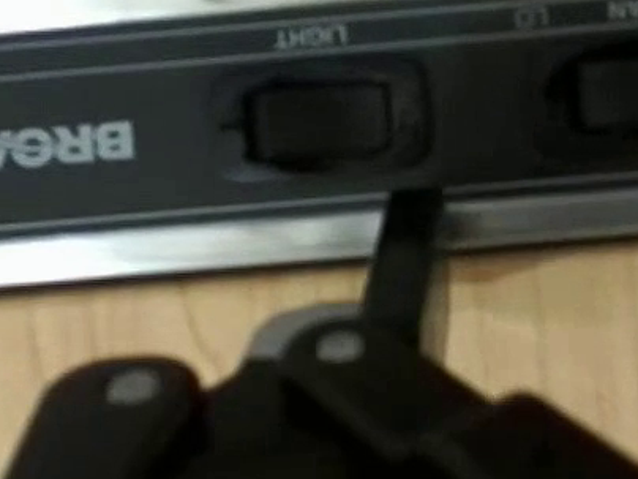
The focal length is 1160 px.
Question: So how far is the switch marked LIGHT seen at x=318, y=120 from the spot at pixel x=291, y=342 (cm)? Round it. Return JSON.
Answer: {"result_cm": 5}

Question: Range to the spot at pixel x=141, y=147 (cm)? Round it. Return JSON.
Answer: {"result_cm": 18}

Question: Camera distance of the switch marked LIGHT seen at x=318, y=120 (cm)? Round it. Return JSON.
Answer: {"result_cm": 17}

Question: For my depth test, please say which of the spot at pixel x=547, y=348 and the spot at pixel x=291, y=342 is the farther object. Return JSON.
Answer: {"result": "spot at pixel x=547, y=348"}

